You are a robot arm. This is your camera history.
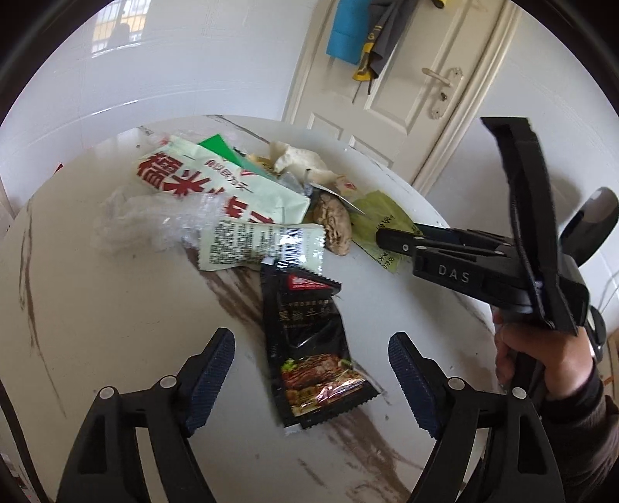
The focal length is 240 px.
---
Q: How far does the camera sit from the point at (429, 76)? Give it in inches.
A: 25.4
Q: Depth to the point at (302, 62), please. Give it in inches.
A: 41.1
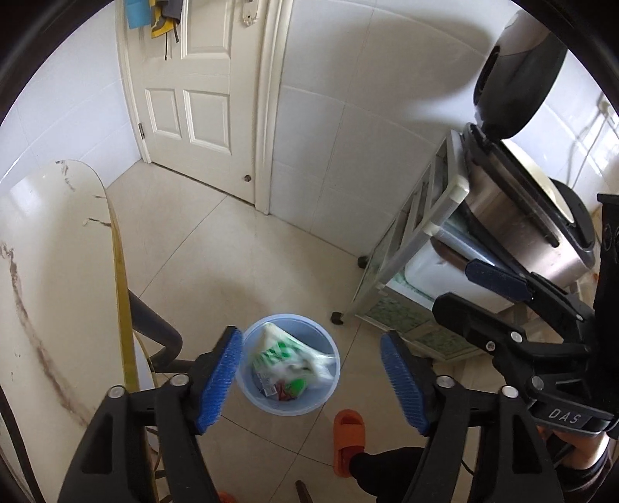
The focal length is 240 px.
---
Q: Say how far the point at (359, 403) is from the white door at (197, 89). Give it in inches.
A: 51.5
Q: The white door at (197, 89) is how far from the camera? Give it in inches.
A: 26.1
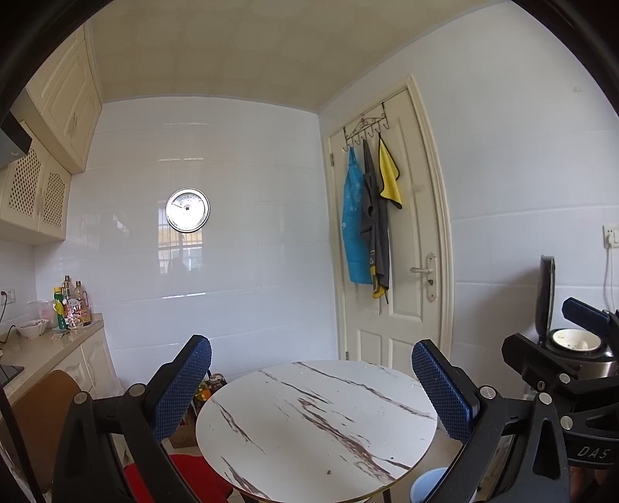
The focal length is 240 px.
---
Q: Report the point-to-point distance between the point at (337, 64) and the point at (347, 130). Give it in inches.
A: 23.1
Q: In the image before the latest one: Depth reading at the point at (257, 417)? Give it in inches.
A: 26.9
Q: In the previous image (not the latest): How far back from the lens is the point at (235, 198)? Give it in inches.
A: 43.8
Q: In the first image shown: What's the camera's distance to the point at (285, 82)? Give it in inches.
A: 45.3
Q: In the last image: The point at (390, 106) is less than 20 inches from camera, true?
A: Nope
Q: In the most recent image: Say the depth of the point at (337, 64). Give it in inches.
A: 53.9
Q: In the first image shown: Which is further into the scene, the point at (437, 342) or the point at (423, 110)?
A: point at (423, 110)
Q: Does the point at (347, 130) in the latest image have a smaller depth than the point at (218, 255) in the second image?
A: Nope
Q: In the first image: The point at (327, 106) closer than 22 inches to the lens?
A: Nope
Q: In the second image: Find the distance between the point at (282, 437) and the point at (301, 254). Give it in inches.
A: 27.9
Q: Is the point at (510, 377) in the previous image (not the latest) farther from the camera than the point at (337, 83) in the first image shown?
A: Nope
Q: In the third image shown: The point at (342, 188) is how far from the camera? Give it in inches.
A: 70.9
